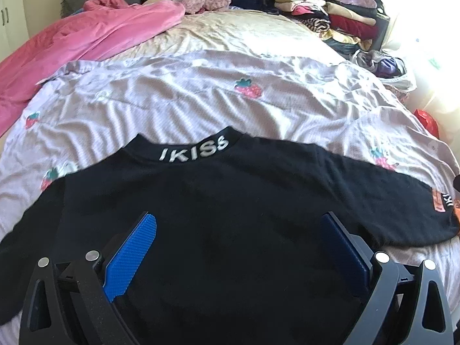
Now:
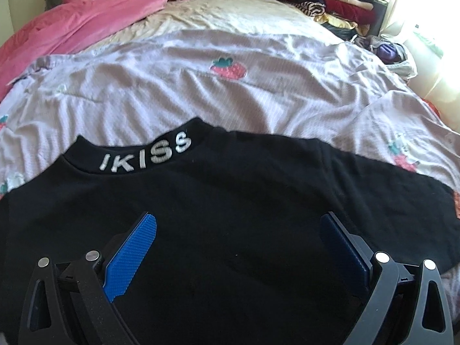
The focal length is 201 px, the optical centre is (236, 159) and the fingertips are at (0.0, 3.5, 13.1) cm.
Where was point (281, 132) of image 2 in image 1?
[289, 138]
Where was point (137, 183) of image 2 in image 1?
[190, 170]
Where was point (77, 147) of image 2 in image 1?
[137, 142]
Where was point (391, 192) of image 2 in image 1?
[370, 183]
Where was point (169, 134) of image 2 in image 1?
[213, 137]
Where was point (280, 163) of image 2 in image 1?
[289, 159]
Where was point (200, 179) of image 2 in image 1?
[236, 167]
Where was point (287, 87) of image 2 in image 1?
[294, 105]
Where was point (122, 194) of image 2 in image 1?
[176, 178]
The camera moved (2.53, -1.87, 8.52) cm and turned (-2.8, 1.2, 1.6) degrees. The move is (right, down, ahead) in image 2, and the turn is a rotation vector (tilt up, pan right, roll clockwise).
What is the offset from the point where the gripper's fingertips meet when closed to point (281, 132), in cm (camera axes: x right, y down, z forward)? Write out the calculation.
Match in image 1: (289, 138)
Lens distortion: small
Without the rotation = (289, 138) rotated by (2.8, -1.2, -1.6) degrees = (284, 127)
Parallax in y = 127 - 132 = -5 px, too small to triangulate
Depth by eye: about 21.4 cm
Right of the camera: about 4.9 cm
Down from the camera: about -3.0 cm
From the fingertips = (right, down, depth) - fingertips = (4.9, -3.0, 21.4) - (0.0, 3.5, 13.1) = (4.9, -6.5, 8.3) cm
Between the fingers? no
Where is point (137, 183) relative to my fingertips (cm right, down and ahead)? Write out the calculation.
Match in image 1: (190, 170)
Lens distortion: too large to triangulate
Depth by eye: about 15.6 cm
Right of the camera: about -8.4 cm
Down from the camera: about 2.0 cm
From the fingertips = (right, down, depth) - fingertips = (-8.4, 2.0, 15.6) - (0.0, 3.5, 13.1) = (-8.4, -1.5, 2.5) cm
Between the fingers? no
